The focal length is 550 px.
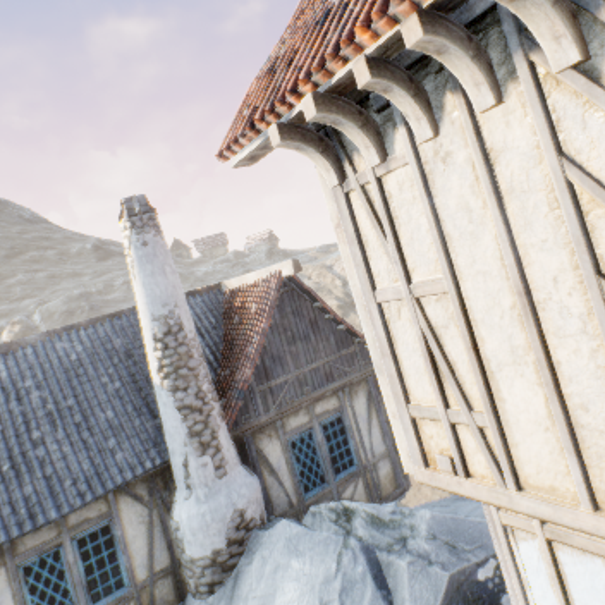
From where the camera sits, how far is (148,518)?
11309mm

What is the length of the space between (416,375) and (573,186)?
1965 mm

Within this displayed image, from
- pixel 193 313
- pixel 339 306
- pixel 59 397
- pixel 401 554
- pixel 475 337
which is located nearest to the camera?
pixel 475 337

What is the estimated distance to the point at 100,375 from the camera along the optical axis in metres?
12.1

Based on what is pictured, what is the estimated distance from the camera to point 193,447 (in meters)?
10.6

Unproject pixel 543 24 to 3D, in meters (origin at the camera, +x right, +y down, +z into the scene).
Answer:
(1.11, -1.27, 2.33)

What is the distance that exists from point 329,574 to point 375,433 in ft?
15.6

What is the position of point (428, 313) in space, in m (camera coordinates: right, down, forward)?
(0.89, 0.06, 3.85)

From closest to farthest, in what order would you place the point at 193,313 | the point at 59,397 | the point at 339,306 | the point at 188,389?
1. the point at 188,389
2. the point at 59,397
3. the point at 193,313
4. the point at 339,306

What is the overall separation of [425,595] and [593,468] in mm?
6180

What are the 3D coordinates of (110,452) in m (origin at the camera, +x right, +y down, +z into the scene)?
(-3.57, 2.73, 11.00)

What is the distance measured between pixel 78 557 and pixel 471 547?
22.3 feet

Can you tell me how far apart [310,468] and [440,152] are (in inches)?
405

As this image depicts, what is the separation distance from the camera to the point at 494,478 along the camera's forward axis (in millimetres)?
3734

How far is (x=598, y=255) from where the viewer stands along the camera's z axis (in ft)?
8.63

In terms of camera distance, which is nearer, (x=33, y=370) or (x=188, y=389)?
(x=188, y=389)

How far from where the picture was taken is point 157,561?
11.3 meters

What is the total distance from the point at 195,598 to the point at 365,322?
832 centimetres

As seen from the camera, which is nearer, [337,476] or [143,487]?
[143,487]

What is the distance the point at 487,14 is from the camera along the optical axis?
2696 millimetres

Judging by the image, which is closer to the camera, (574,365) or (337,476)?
(574,365)

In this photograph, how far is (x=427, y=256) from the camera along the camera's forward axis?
3.69 m

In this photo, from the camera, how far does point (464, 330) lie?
11.6 feet
